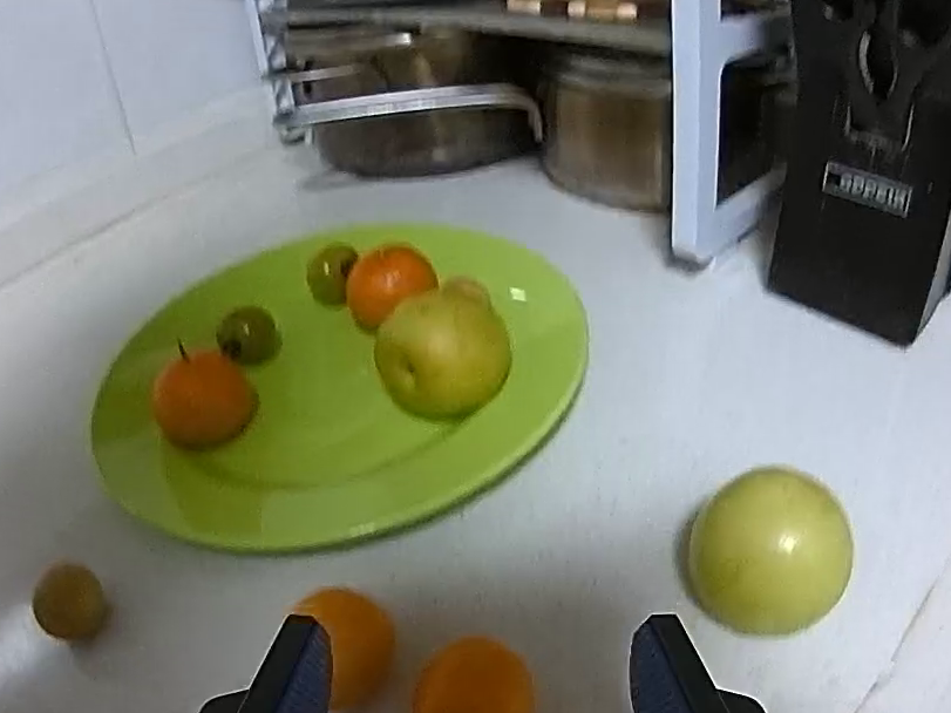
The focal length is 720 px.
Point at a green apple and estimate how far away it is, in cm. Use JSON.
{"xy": [441, 352], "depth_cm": 25.7}
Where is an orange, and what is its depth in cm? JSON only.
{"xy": [473, 701], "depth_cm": 17.2}
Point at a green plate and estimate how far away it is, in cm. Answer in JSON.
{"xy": [330, 462], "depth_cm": 27.3}
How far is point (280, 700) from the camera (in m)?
0.092
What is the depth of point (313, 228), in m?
0.445
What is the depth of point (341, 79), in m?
0.434
